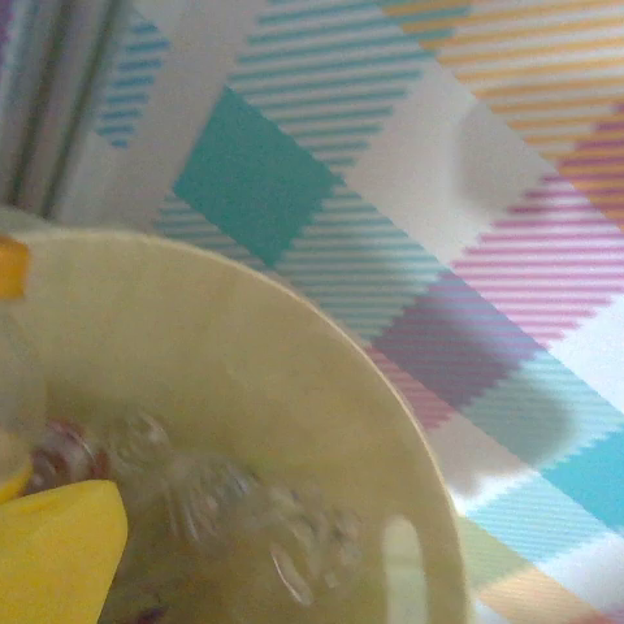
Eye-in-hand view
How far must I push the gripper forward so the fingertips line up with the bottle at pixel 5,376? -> ~4.1 inches
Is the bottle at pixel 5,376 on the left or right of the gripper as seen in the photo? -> left
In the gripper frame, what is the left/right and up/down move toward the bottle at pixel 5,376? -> 5.9 inches left, 1.6 inches down
